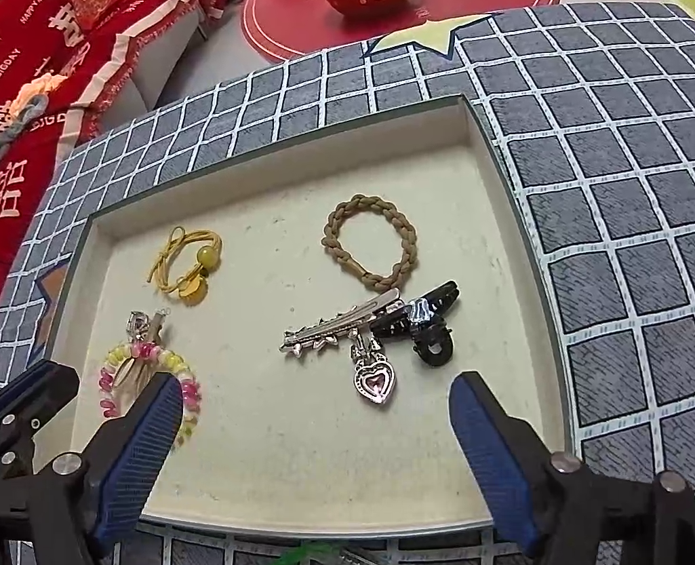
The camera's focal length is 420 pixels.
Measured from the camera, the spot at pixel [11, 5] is one thousand one hundred seventy millimetres away.
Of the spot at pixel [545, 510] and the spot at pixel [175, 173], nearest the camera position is the spot at pixel [545, 510].
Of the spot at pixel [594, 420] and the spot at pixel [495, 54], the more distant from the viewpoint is the spot at pixel [495, 54].
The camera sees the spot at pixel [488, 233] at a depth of two hundred seven millimetres.
